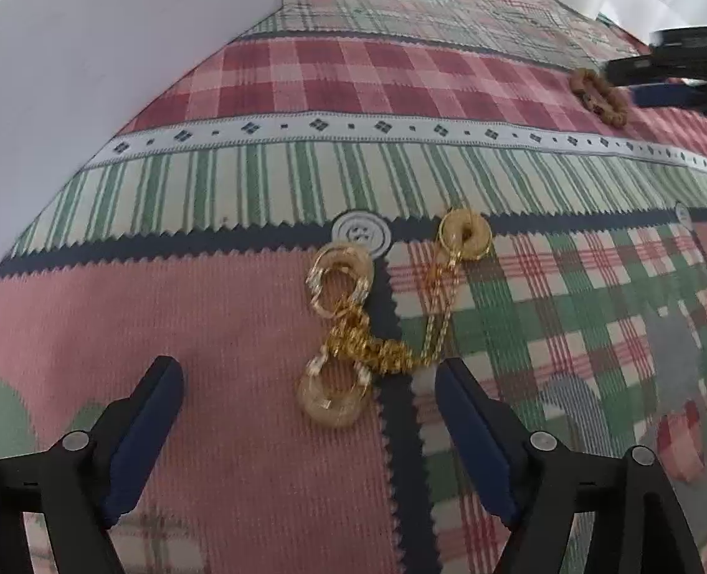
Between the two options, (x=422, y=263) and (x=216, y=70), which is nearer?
(x=422, y=263)

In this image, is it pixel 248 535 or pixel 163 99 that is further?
pixel 163 99

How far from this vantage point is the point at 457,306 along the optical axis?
14.1 centimetres

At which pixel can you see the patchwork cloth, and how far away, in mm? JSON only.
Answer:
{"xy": [199, 322], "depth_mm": 122}

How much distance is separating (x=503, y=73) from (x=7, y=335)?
331 millimetres

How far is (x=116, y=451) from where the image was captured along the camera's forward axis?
0.212 feet

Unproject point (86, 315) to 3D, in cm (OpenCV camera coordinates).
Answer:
(-9.6, 1.2, 11.5)

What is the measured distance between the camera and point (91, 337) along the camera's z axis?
0.367 feet

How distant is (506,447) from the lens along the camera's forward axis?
0.076 metres

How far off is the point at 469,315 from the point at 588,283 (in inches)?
2.78

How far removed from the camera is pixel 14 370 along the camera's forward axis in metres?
0.099

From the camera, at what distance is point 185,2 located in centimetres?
14.9

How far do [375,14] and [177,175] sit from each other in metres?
0.218

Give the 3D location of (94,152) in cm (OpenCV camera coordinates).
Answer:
(-12.6, -6.5, 14.8)

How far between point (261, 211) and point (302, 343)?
2.21 inches

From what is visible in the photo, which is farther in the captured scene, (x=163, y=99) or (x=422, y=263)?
(x=163, y=99)

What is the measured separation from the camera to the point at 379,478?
0.109m

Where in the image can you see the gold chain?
(360,322)

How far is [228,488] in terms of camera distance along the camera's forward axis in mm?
100
